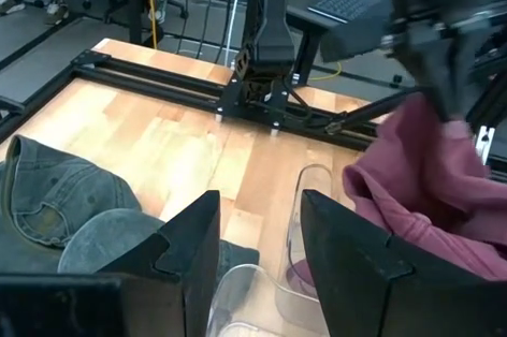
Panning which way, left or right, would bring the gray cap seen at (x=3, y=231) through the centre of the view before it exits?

left

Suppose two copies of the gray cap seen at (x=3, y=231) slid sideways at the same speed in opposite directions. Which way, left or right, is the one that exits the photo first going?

left

